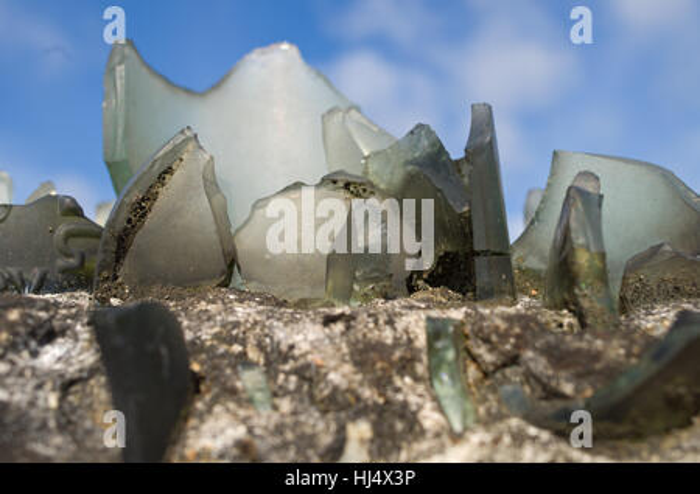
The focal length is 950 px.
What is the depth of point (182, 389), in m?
0.167
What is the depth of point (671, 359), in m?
0.161
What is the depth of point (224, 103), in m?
0.278
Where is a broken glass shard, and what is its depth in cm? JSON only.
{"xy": [224, 120], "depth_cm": 27.6}
